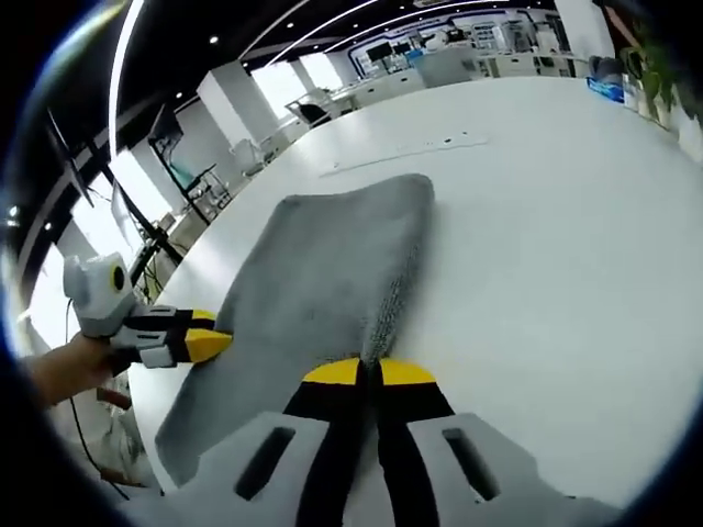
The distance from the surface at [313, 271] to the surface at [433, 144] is 25 centimeters.
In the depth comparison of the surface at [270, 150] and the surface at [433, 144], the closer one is the surface at [433, 144].
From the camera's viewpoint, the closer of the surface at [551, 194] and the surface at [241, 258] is the surface at [551, 194].
